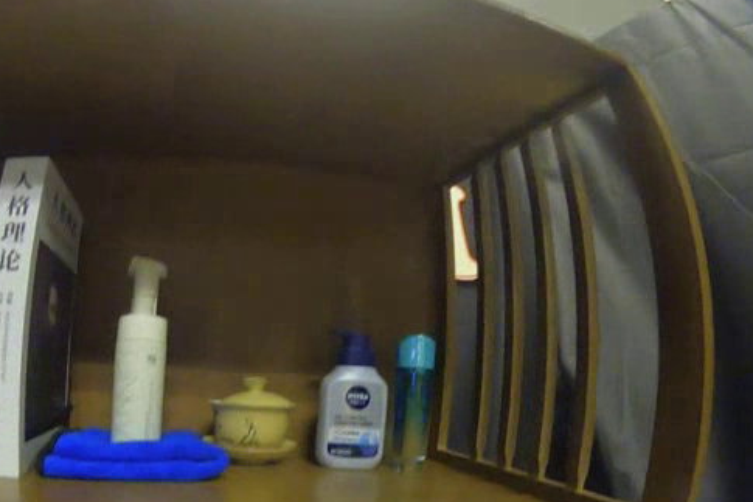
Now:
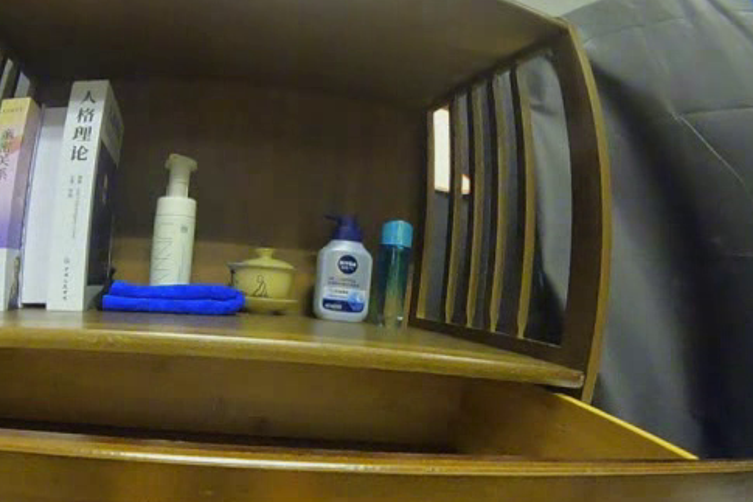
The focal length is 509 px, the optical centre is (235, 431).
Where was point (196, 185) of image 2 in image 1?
[166, 298]
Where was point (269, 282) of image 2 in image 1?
[260, 425]
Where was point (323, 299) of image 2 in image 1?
[328, 443]
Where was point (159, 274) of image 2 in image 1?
[121, 420]
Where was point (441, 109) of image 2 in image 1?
[462, 183]
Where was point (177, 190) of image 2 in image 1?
[143, 306]
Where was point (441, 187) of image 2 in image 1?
[465, 285]
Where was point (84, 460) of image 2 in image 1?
moved
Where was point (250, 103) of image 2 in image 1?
[235, 186]
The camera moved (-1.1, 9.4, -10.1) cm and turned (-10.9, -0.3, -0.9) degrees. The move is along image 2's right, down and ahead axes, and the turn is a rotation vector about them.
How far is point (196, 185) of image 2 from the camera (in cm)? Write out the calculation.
Match in image 1: (166, 298)
Lens distortion: too large to triangulate
Depth ≈ 56.5 cm
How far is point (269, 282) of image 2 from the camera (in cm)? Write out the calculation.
Match in image 1: (260, 425)
Lens distortion: too large to triangulate
Depth ≈ 51.7 cm
